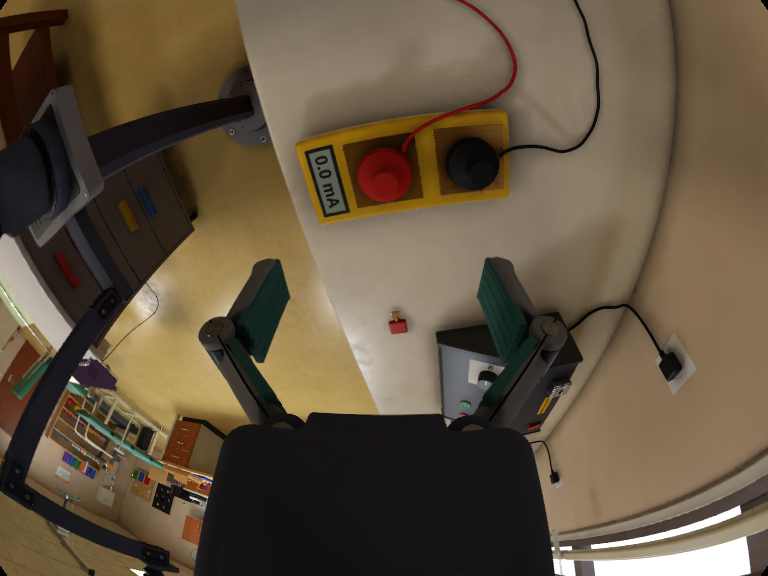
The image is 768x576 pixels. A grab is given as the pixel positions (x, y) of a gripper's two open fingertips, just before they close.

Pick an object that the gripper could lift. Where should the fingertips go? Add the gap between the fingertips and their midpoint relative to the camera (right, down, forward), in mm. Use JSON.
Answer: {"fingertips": [[379, 318], [416, 329]], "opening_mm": 65, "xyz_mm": [23, 58, 454]}

